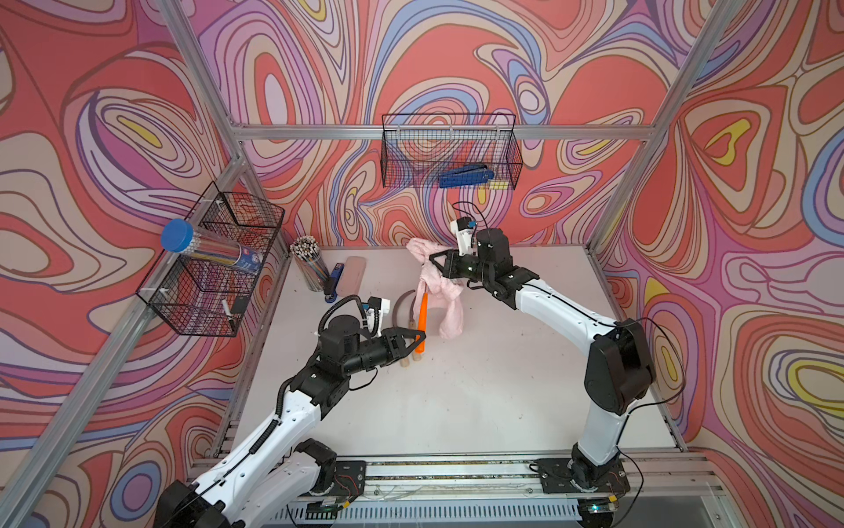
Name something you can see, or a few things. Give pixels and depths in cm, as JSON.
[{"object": "blue tool in basket", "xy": [474, 174], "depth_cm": 92.7}, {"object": "blue stapler", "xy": [337, 268], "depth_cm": 111.6}, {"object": "aluminium rail", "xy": [475, 491], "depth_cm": 74.2}, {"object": "cup of pencils", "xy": [306, 251], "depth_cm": 96.6}, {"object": "yellow item in basket", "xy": [495, 185], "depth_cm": 85.7}, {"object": "clear tube blue cap", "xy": [178, 235], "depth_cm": 63.5}]
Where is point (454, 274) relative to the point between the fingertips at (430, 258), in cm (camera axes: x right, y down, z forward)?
5.6, 4.2, -7.9
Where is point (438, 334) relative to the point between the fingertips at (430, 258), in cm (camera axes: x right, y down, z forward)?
2.2, 20.6, 4.0
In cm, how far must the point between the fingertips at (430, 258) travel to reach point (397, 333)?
25.2
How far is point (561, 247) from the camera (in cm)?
125.7
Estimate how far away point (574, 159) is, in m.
1.00
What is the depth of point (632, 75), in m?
0.82
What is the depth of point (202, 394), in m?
0.81
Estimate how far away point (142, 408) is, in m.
0.64
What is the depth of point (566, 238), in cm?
125.2
